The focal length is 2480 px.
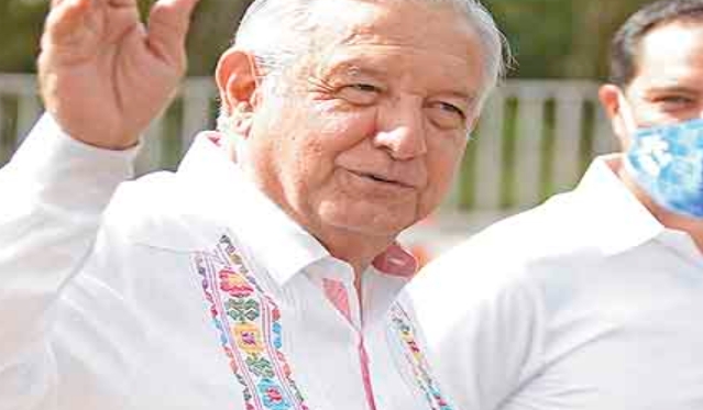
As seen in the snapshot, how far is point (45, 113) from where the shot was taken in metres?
2.26

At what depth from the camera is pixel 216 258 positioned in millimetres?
2599

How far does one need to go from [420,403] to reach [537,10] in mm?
23263

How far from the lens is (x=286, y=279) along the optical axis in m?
2.61

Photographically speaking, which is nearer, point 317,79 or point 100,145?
point 100,145

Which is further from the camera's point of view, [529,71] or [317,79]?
[529,71]

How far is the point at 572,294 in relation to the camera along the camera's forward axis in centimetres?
388

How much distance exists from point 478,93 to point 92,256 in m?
0.50

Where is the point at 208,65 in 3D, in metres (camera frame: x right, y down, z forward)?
(-1.34, -1.31, 23.20)

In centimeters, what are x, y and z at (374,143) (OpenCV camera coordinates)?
(2, -7, 266)

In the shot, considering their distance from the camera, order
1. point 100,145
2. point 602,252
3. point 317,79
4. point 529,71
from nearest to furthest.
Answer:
1. point 100,145
2. point 317,79
3. point 602,252
4. point 529,71

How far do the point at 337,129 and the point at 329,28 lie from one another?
12 cm

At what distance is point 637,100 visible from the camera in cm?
414

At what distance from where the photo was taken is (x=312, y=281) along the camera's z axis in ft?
8.71

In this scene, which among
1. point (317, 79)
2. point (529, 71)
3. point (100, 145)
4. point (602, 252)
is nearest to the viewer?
point (100, 145)

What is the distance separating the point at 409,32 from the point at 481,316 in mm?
1205

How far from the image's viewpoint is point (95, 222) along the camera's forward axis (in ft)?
7.26

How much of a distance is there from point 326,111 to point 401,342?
33cm

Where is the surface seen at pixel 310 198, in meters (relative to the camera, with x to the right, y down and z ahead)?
(-0.04, -0.01, 2.68)

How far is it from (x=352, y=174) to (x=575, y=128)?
11.5 metres

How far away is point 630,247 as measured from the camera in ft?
12.9

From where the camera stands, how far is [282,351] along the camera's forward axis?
256 centimetres
